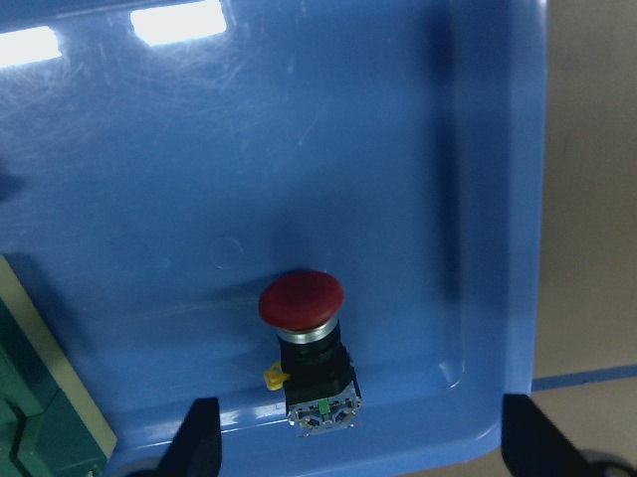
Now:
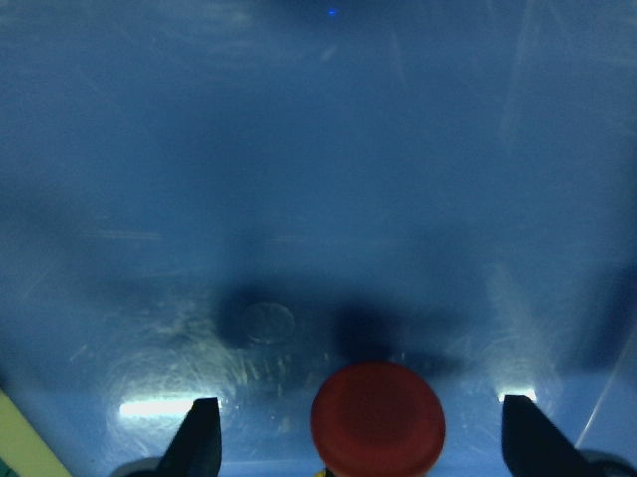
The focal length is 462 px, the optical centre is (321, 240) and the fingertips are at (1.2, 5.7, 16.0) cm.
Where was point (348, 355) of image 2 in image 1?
[280, 271]
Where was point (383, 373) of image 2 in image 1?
[304, 275]
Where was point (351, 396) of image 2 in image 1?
[281, 288]
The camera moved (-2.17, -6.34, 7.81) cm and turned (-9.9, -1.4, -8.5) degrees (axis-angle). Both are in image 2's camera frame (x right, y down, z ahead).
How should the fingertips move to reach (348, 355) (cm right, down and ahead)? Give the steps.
In image 1: (280, 271)
Lens distortion: small
With the camera's turn undone = (280, 271) rotated by (9.9, 1.4, 8.5) degrees = (293, 186)
Parallax in y = 186 − 355 = -169 px
Pixels from centre = 186 − 240 = -54 px
Depth = (focal length × move down − pixels from centre × move ahead) / parallax = (462 × (-6.34) − (-54) × 7.81) / (-169) = (-2929.08 − (-421.74)) / (-169) = -2507.34 / (-169) = 14.8 cm
Right of the camera = (x − centre x) × depth / focal length = (348 − 321) × 14.8 / 462 = 0.9 cm
Down from the camera = (y − centre y) × depth / focal length = (355 − 240) × 14.8 / 462 = 3.7 cm
From the fingertips = (right, down, depth) − fingertips = (0.9, 3.7, 14.8) − (1.2, 5.7, 16.0) = (-0.3, -2.0, -1.2) cm
Between the fingers? no
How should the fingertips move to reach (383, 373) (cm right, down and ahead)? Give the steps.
In image 1: (304, 275)
Lens distortion: small
With the camera's turn undone = (304, 275) rotated by (9.9, 1.4, 8.5) degrees = (316, 193)
Parallax in y = 193 − 373 = -180 px
Pixels from centre = 193 − 240 = -47 px
Depth = (focal length × move down − pixels from centre × move ahead) / parallax = (462 × (-6.34) − (-47) × 7.81) / (-180) = (-2929.08 − (-367.07)) / (-180) = -2562.01 / (-180) = 14.2 cm
Right of the camera = (x − centre x) × depth / focal length = (383 − 321) × 14.2 / 462 = 1.9 cm
Down from the camera = (y − centre y) × depth / focal length = (373 − 240) × 14.2 / 462 = 4.1 cm
From the fingertips = (right, down, depth) − fingertips = (1.9, 4.1, 14.2) − (1.2, 5.7, 16.0) = (0.7, -1.6, -1.8) cm
Between the fingers? no
